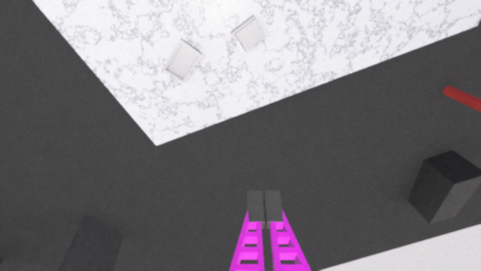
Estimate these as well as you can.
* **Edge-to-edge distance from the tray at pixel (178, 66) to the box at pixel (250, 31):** 6.9 cm
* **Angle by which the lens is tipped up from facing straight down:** 39 deg
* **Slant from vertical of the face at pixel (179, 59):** 90 deg
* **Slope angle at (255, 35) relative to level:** 0 deg
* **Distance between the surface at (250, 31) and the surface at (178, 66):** 16.3 cm
